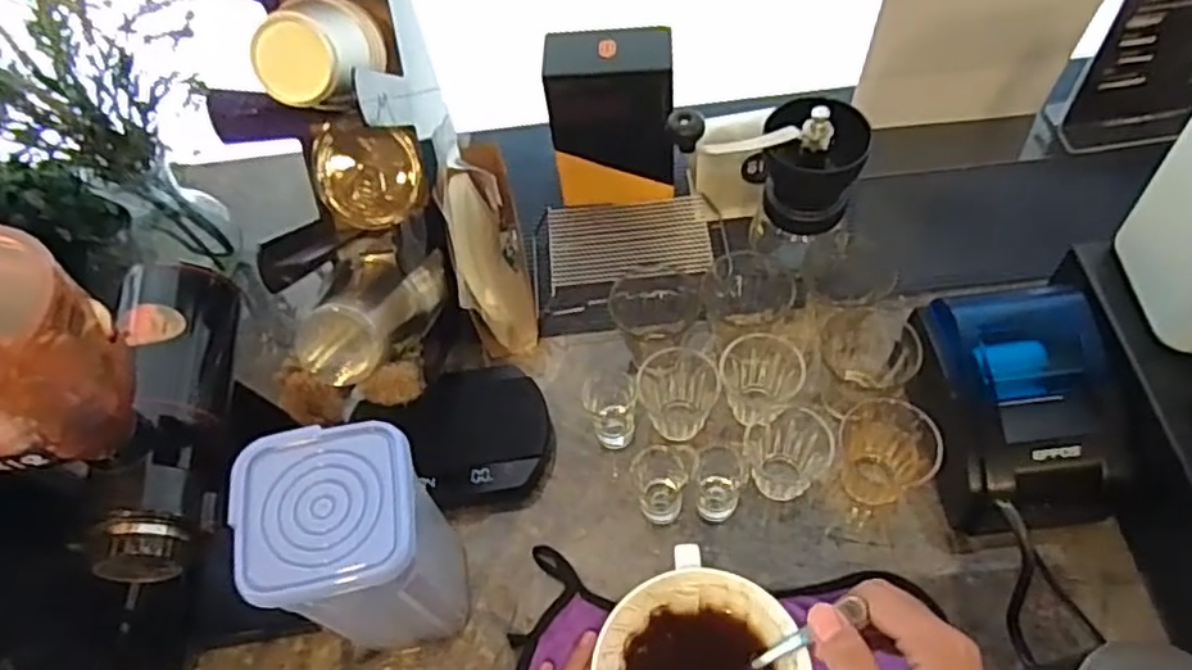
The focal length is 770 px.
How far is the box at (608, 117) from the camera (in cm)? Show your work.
Edges: (608, 29), (608, 205)
True size ≈ 17.3 cm
Size in pixels = 205 - 29 = 176 px
Depth = focal length · true size / size in pixels = 770 · 17.3 / 176 = 75.7 cm
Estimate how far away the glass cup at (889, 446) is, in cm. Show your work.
Edges: (887, 398), (887, 506)
True size ≈ 8.8 cm
Size in pixels = 506 - 398 = 108 px
Depth = focal length · true size / size in pixels = 770 · 8.8 / 108 = 62.7 cm
